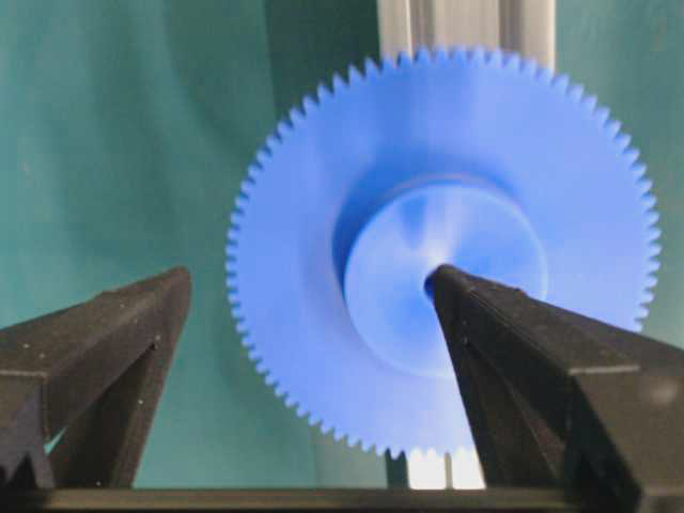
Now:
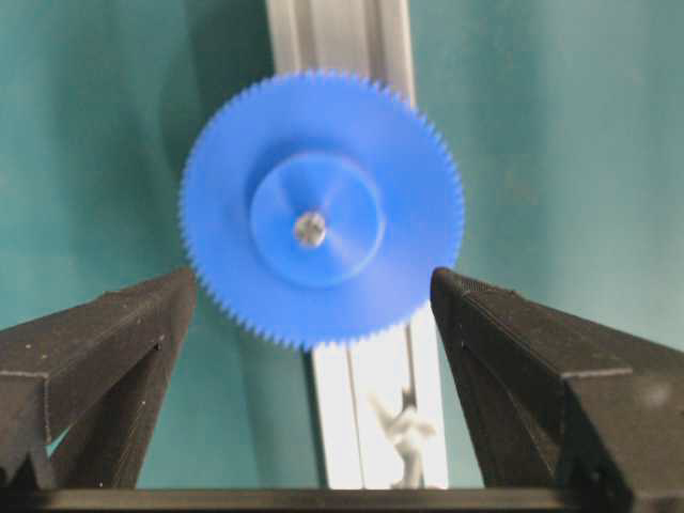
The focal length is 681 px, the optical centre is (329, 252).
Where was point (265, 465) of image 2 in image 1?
out of view
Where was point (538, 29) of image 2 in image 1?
out of view
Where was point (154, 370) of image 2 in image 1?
on the gripper
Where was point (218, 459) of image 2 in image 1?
out of view
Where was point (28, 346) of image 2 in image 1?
on the gripper
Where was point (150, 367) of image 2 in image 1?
on the gripper
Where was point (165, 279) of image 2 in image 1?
on the gripper
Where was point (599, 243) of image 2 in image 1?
out of view
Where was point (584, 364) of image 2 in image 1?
on the gripper
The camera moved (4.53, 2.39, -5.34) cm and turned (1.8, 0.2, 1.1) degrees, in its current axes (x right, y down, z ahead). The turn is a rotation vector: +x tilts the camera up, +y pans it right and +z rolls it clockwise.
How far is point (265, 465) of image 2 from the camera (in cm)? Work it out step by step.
Same point in image 1: out of view, so can't triangulate
Estimated depth ≈ 31.1 cm
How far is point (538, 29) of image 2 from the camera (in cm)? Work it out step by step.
Same point in image 1: out of view, so can't triangulate
Estimated depth ≈ 25.9 cm
